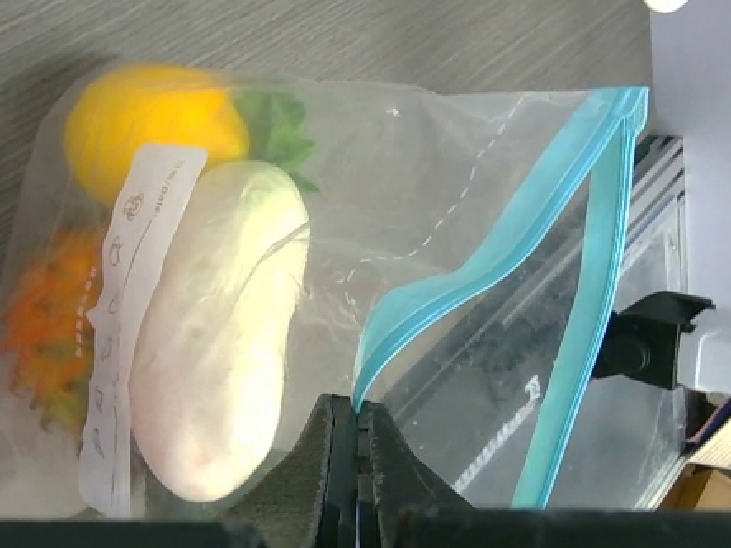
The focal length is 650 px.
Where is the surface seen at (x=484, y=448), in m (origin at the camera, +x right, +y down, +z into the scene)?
(0.115, 0.168, 0.615)

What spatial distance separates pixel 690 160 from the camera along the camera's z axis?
0.790 m

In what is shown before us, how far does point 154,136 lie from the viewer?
0.252 metres

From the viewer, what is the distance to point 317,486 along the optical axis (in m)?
0.090

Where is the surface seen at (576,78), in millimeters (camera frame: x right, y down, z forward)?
(192, -177, 600)

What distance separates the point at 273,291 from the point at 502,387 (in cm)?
43.5

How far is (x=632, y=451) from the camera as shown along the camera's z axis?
89.1cm

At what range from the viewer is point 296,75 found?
39.9cm

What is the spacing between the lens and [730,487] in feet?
4.492

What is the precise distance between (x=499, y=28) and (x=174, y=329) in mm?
399

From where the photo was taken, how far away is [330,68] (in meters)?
0.415

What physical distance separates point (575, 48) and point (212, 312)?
0.491 metres

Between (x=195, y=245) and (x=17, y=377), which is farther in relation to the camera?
(x=17, y=377)

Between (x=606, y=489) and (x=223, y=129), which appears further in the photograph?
(x=606, y=489)

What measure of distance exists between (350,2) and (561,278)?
354 mm

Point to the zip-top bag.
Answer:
(499,207)

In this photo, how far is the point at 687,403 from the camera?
0.998 m

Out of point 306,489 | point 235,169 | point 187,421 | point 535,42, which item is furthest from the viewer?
point 535,42
